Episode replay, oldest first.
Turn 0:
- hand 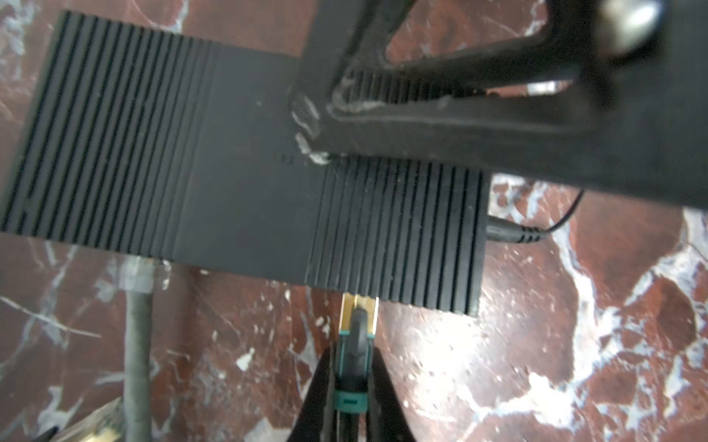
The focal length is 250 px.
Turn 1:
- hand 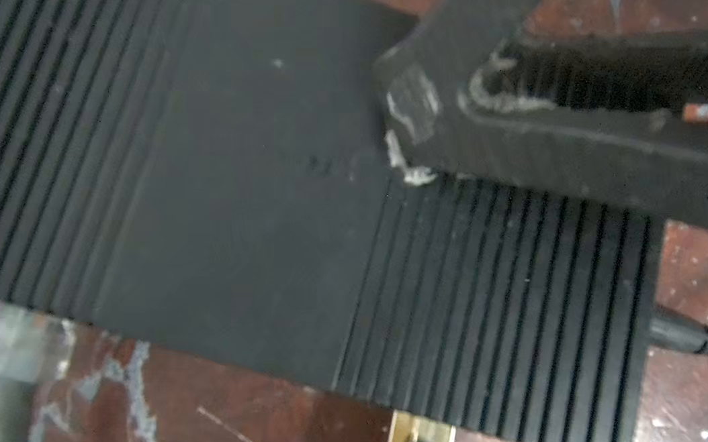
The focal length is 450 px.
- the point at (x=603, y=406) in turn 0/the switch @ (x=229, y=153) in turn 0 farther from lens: the point at (x=603, y=406) in turn 0
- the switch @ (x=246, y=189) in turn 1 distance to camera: 8 centimetres
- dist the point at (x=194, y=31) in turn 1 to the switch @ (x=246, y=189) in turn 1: 3 centimetres
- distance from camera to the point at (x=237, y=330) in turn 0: 10 centimetres
